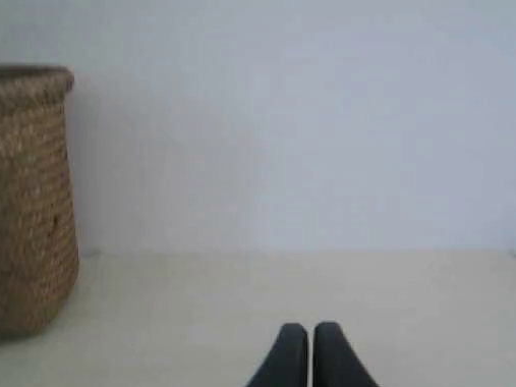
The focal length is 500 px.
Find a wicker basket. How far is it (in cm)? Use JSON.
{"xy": [32, 200], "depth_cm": 47.4}
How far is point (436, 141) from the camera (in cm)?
64.9
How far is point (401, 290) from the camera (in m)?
0.622
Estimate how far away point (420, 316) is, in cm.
56.7
